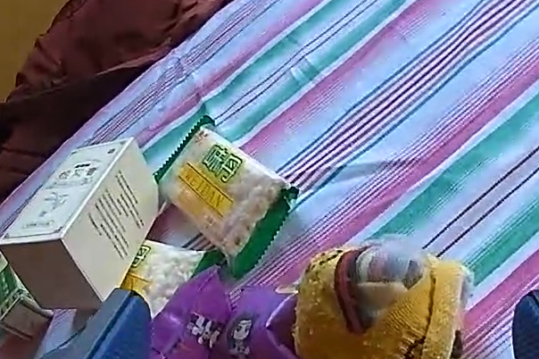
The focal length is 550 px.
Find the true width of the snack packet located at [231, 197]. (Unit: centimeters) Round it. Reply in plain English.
Edge to edge, the snack packet located at [231, 197] spans 5 cm.
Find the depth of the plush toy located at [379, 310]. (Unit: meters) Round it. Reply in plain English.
The plush toy located at [379, 310] is at a depth of 0.18 m.
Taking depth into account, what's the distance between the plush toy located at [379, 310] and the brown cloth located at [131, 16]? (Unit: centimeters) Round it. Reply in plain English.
Measured point to point, the plush toy located at [379, 310] and the brown cloth located at [131, 16] are 47 cm apart.
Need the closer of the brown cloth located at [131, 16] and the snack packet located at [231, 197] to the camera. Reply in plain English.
Between the brown cloth located at [131, 16] and the snack packet located at [231, 197], the lens is nearest to the snack packet.
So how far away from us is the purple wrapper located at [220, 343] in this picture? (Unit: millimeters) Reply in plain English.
From the viewpoint of this photo, the purple wrapper located at [220, 343] is 221 mm away.
